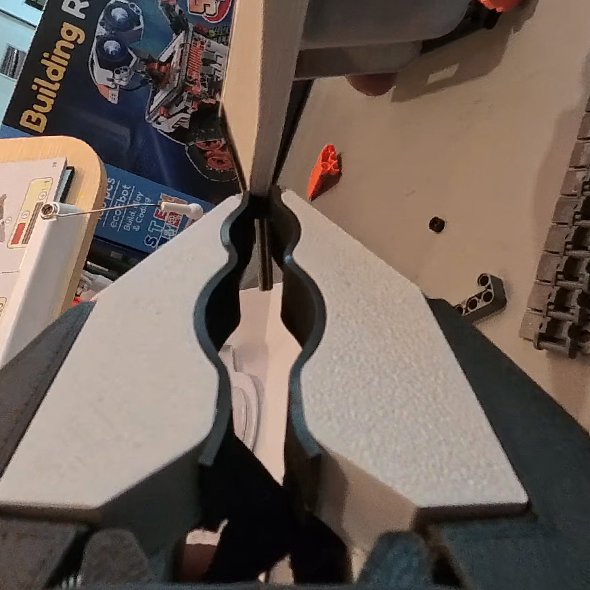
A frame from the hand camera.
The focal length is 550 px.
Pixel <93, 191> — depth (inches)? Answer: 13.8 inches, roughly.
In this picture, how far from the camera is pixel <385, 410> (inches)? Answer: The camera is 3.1 inches from pixel <385, 410>.
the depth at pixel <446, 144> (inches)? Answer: 11.9 inches from the camera.
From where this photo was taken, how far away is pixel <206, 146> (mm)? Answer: 458 millimeters, roughly.
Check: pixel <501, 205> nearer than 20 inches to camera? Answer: yes
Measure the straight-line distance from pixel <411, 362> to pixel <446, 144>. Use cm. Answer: I'd say 24.8 centimeters.
